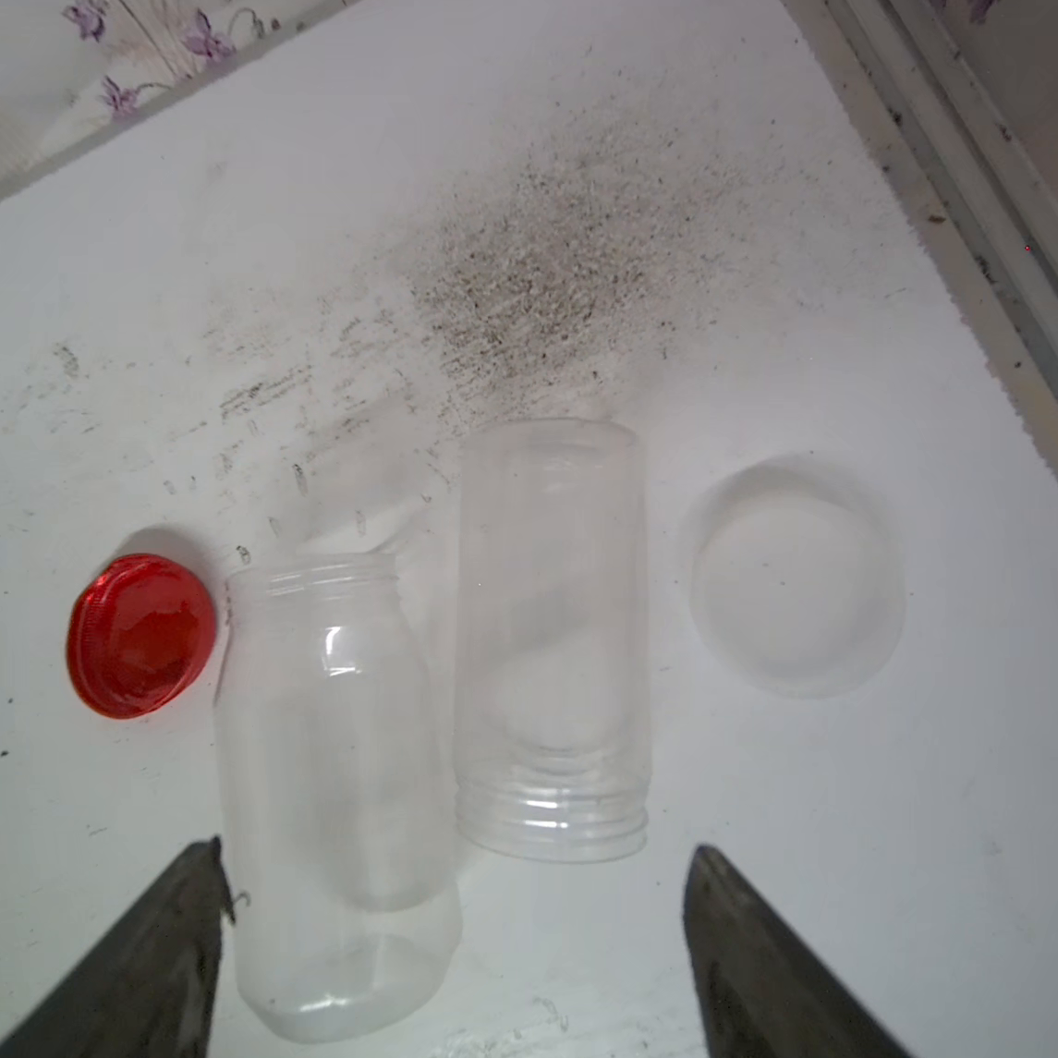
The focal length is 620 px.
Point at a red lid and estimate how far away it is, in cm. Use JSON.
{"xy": [144, 610], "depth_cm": 26.9}
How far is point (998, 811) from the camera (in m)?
0.210
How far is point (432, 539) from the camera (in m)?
0.255
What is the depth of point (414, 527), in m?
0.257
